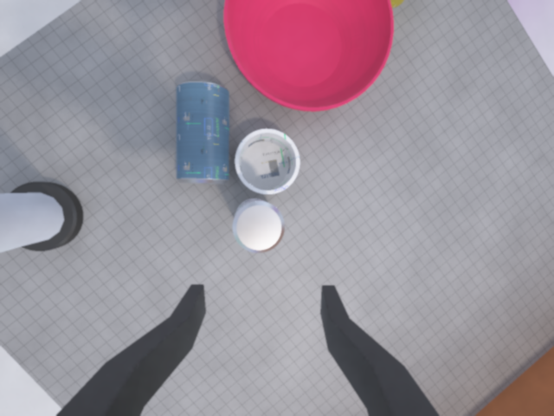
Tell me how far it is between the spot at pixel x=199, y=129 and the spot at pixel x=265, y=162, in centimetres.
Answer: 10.8
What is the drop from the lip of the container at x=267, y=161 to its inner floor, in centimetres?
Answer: 5.2
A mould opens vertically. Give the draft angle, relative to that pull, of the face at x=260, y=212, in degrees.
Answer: 90
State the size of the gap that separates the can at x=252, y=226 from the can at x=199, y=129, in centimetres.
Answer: 3.4
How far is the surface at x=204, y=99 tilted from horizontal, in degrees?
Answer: 10
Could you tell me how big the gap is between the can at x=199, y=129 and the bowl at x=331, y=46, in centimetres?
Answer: 2.6
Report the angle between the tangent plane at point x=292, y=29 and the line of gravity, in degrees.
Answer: 90
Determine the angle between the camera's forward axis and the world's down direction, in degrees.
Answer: 7
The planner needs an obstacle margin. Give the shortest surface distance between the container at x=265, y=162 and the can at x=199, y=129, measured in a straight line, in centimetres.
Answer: 0.9
